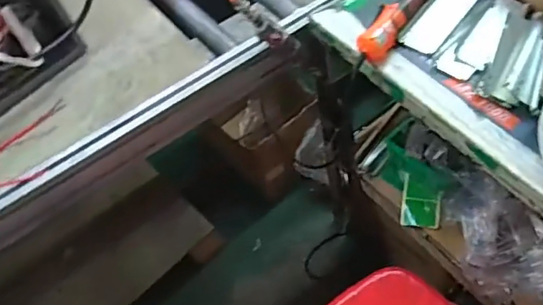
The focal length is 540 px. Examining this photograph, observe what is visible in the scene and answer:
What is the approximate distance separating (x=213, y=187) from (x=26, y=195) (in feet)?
2.201

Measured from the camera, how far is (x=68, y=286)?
4.517 feet

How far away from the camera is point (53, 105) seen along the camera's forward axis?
943 mm

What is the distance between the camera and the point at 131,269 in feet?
4.767

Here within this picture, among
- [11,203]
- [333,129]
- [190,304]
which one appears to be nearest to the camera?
[11,203]

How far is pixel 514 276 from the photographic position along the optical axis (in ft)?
3.265

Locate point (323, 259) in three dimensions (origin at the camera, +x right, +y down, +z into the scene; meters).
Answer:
(0.149, 0.300, 1.510)

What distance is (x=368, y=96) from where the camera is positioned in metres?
1.204

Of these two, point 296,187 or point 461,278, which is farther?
point 296,187

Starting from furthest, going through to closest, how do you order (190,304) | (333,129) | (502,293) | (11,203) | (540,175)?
(190,304)
(333,129)
(502,293)
(11,203)
(540,175)

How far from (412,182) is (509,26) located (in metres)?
0.427

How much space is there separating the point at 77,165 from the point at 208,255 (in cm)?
68.6

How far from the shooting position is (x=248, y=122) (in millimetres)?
1706

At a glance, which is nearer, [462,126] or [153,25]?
[462,126]

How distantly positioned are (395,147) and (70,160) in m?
0.659

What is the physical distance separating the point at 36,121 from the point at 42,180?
0.120 m

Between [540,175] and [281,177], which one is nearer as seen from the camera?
[540,175]

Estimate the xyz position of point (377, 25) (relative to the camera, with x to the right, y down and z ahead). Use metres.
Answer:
(0.177, -0.211, 0.882)

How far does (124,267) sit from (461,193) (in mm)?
874

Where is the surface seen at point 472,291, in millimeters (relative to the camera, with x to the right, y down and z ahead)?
(398, 274, 1030)

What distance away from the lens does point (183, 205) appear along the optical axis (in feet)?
4.903

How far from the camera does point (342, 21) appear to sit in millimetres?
939

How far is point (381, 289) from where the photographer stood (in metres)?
0.868
